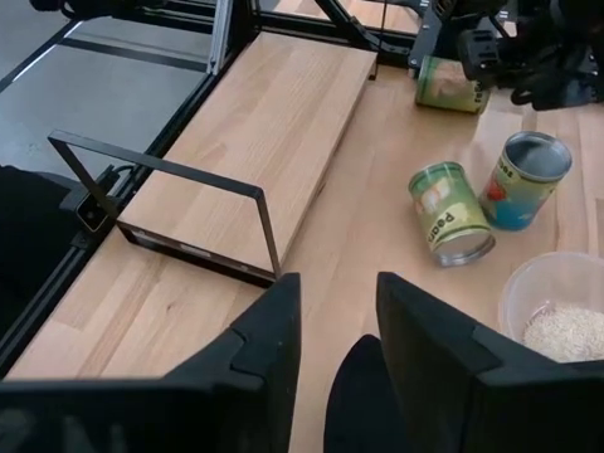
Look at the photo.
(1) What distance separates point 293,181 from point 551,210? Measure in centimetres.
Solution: roughly 32.1 centimetres
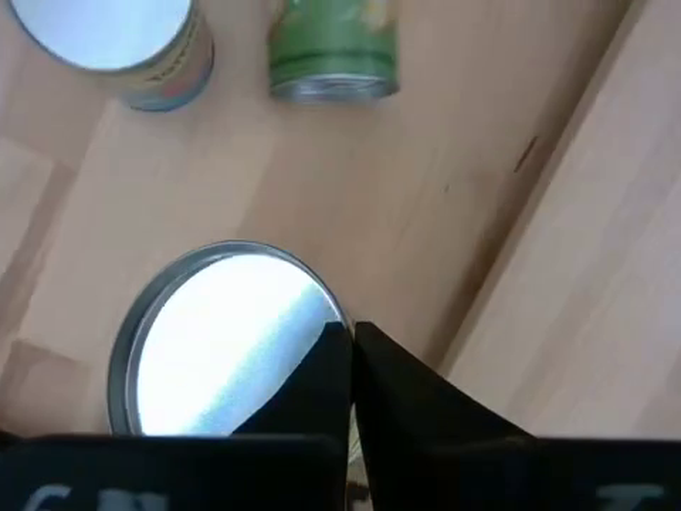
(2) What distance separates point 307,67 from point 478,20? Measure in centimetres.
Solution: roughly 13.4 centimetres
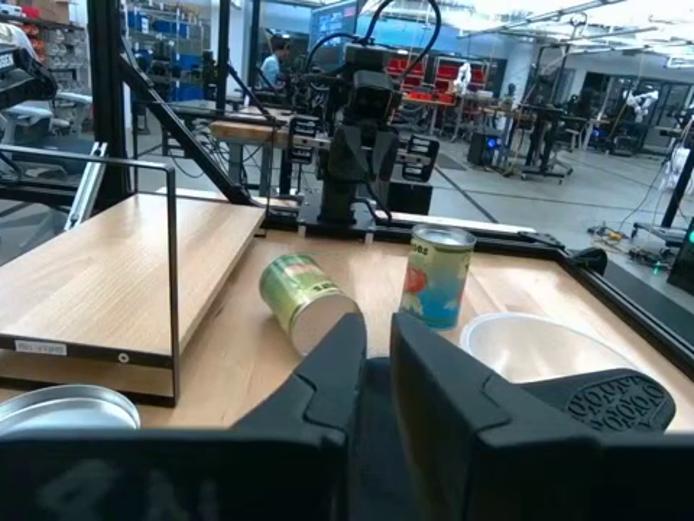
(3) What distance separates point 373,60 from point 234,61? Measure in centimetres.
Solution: roughly 213.1 centimetres
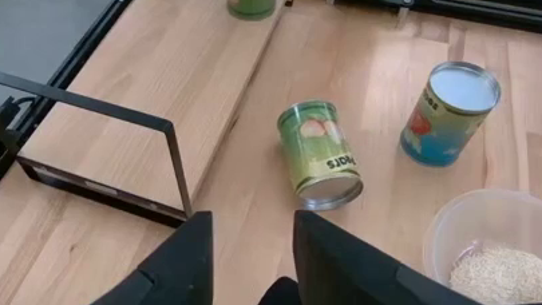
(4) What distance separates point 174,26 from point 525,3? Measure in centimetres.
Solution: roughly 51.1 centimetres
